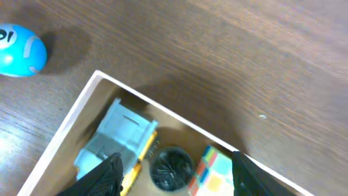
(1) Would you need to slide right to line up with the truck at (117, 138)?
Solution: No.
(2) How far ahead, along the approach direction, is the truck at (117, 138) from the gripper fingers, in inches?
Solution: 2.4 in.
